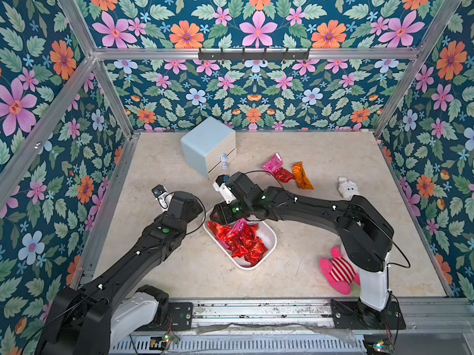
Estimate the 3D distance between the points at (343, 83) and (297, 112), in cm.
22.2
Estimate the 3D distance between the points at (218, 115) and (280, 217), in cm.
68.5
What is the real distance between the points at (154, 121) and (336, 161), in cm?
85.0
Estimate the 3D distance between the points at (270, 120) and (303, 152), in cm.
21.3
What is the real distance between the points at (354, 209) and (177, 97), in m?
0.855
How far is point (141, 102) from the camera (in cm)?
113.9
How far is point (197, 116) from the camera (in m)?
1.199
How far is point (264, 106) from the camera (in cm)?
116.3
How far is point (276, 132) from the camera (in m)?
1.237
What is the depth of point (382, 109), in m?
1.168
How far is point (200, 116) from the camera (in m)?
1.202
